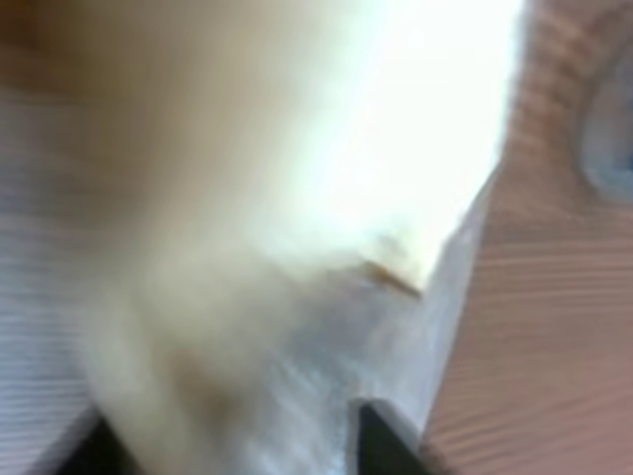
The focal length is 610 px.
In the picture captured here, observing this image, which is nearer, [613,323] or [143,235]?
[143,235]

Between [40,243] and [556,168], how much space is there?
0.185 m

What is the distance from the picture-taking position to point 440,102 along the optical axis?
0.624ft

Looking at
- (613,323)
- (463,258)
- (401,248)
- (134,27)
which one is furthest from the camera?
(613,323)

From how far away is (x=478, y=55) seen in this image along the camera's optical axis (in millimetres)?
189

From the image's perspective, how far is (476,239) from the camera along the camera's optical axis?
22.8 cm

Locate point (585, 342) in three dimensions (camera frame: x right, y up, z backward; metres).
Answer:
(0.126, -0.049, -0.302)

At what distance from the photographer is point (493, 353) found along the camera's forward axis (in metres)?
0.264

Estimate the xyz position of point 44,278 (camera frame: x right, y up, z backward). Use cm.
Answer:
(-6.7, -1.0, -14.5)

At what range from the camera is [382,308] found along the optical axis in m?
0.214

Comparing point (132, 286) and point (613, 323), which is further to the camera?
point (613, 323)

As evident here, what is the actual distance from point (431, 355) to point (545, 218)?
0.070m

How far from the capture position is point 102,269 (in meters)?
0.153

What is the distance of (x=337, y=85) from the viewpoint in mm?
165

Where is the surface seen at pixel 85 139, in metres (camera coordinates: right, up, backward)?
(-0.054, 0.023, -0.137)

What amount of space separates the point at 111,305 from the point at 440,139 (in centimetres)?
11.2

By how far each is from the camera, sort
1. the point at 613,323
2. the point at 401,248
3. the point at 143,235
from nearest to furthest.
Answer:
the point at 143,235
the point at 401,248
the point at 613,323

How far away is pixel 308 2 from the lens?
153mm

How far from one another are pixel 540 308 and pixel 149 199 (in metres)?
0.185

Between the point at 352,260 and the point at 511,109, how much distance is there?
0.249 ft

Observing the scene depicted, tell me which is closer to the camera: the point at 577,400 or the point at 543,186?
the point at 543,186

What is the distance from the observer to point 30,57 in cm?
12.4

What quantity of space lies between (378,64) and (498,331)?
136 mm
